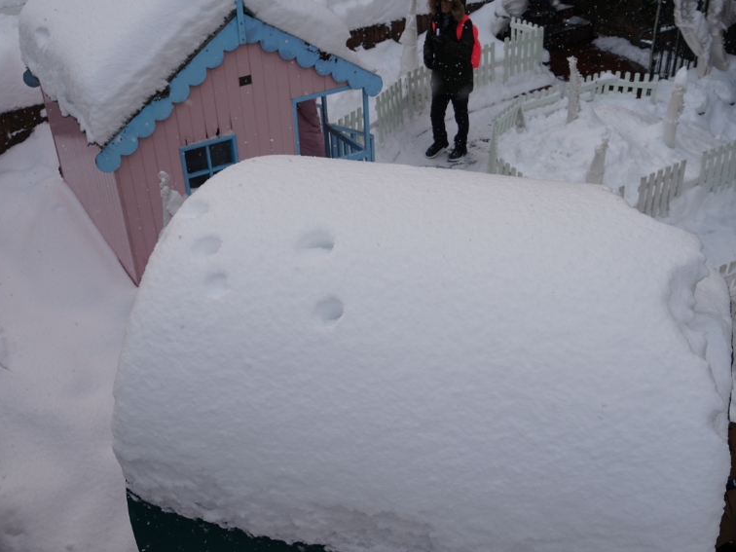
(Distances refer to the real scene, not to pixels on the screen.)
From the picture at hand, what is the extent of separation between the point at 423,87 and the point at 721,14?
5243mm

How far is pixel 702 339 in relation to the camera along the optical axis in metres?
3.07

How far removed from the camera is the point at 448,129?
39.0ft

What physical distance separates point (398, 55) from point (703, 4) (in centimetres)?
570

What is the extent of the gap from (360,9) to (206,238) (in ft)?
37.9

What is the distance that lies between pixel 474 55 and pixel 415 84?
5.02 feet

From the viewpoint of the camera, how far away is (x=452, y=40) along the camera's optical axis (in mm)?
10271

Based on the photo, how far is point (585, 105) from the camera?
12011mm

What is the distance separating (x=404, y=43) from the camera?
40.0 ft

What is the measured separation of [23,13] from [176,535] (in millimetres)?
6909

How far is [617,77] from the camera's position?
501 inches

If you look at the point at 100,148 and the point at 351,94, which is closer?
the point at 100,148

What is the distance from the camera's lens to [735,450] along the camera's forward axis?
4.11m

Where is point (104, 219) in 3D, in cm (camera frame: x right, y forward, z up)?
(-269, 795, 57)

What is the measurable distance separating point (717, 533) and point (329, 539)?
153 centimetres

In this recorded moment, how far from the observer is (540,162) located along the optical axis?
10.7 meters

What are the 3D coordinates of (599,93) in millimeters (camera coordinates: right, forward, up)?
(3695, 12486, 2894)

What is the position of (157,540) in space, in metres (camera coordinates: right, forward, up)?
(-1.00, 3.61, -1.26)

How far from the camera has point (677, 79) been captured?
33.5 feet
